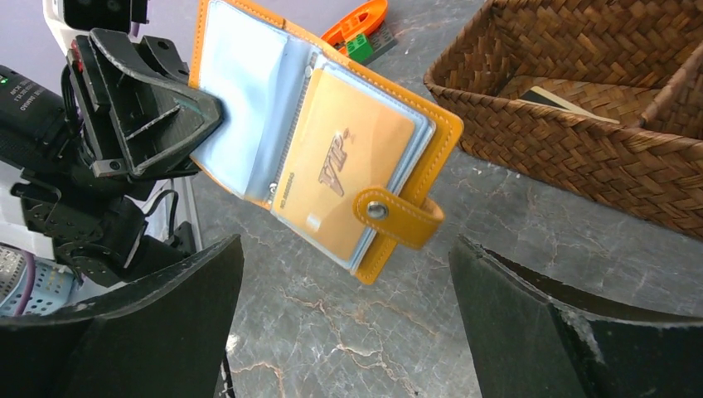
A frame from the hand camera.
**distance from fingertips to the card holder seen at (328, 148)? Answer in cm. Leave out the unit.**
4.7

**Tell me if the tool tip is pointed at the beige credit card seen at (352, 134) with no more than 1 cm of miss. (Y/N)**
N

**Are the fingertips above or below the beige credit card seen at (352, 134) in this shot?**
below

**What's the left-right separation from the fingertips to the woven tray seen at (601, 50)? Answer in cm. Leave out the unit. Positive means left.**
-17.5

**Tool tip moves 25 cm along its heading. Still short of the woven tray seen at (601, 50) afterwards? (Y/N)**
N

